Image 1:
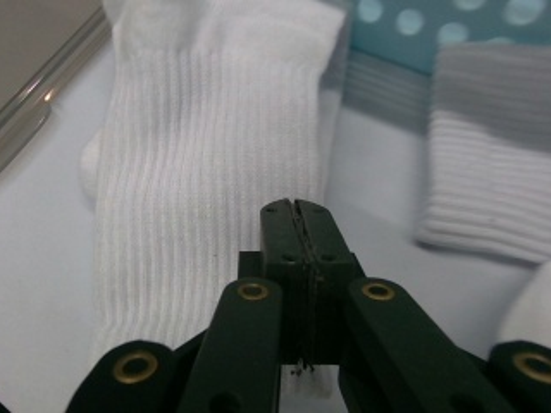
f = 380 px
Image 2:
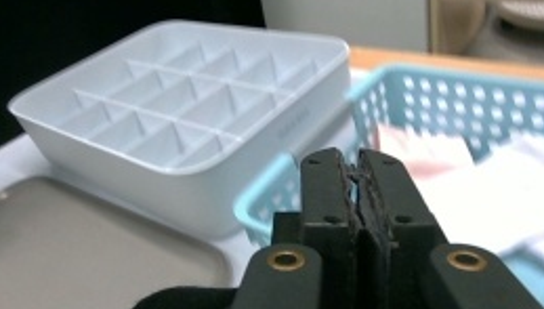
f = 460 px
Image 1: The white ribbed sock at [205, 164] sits 11 centimetres from the camera.
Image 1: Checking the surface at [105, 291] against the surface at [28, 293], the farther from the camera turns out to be the surface at [28, 293].
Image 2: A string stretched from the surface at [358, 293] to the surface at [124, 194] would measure 38 centimetres.
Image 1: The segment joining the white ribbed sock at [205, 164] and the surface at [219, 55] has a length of 4 centimetres.
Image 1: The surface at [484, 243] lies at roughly 12 centimetres from the camera.
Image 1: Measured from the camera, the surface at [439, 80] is 13 centimetres away.
